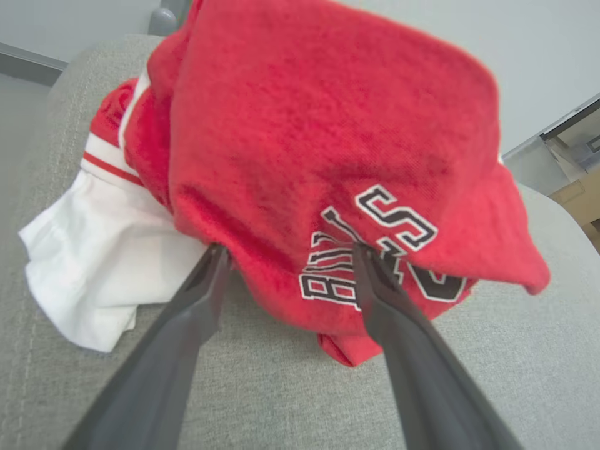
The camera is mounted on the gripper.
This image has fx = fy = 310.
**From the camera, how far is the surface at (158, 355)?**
Estimated at 6.4 centimeters.

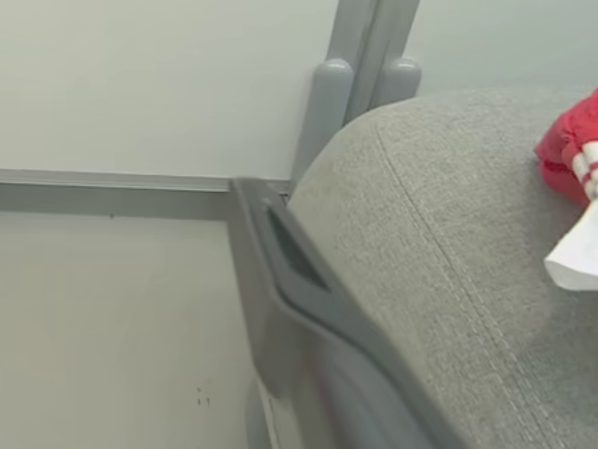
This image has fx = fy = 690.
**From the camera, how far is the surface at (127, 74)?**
Estimated at 70.0 centimeters.

